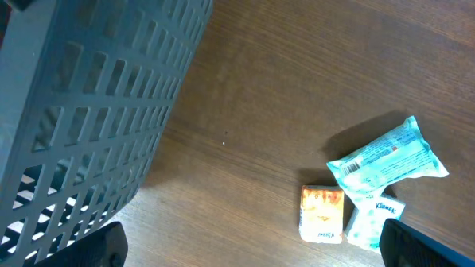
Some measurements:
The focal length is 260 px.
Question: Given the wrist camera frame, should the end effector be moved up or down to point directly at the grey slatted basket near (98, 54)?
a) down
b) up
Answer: b

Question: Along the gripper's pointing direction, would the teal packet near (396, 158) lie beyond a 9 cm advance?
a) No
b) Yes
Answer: b

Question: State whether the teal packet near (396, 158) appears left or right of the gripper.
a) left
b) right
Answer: b

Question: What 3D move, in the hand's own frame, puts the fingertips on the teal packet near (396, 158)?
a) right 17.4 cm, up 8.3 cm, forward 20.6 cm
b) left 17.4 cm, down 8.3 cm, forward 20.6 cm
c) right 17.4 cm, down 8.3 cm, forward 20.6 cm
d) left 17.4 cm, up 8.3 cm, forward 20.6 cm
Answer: c

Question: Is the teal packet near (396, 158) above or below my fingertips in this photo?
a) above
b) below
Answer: a

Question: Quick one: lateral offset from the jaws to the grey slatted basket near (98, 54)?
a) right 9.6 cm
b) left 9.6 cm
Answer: b

